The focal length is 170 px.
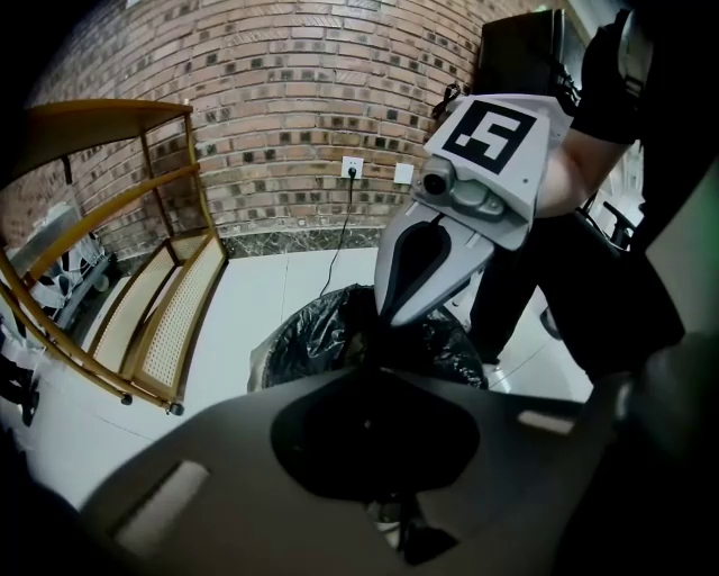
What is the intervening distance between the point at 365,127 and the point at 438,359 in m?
0.793

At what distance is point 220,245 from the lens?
61.7 cm

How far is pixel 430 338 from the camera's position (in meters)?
0.204

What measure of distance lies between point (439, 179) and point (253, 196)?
2.534 ft

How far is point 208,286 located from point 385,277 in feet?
2.321

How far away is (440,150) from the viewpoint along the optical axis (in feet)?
0.342

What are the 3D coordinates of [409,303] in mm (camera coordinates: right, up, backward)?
(36, -14, -129)

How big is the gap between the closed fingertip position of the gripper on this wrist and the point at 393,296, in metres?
0.056

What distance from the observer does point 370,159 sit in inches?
24.51

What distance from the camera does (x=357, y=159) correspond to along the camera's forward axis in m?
0.607

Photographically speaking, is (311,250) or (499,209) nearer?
(499,209)

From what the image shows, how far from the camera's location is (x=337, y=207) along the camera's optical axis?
2.420ft

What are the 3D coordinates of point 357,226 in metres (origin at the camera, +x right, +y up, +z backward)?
(-0.030, 0.292, -0.823)

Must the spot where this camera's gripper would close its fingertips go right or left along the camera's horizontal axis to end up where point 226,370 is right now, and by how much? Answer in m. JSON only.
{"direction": "left", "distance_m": 0.395}

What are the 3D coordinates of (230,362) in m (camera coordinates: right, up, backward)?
(-0.383, -0.225, -0.392)

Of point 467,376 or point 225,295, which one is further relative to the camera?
point 225,295

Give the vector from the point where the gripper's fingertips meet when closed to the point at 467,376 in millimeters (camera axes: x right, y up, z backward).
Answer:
(110, -50, -51)

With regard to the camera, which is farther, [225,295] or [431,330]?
[225,295]

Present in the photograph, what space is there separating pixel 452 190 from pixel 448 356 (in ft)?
0.575

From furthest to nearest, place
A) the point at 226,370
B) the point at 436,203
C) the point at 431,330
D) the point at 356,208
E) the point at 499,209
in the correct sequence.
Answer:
the point at 356,208 → the point at 226,370 → the point at 431,330 → the point at 436,203 → the point at 499,209

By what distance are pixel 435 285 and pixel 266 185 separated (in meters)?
0.765

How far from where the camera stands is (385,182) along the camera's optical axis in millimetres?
709

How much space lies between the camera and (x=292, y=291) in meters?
0.620

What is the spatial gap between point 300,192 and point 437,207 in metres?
0.698

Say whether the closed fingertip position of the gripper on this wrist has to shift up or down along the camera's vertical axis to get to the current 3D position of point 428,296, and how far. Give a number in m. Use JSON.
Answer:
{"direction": "up", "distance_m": 0.045}

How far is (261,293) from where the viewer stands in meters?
0.596

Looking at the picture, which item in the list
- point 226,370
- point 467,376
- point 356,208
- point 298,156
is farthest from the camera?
point 356,208
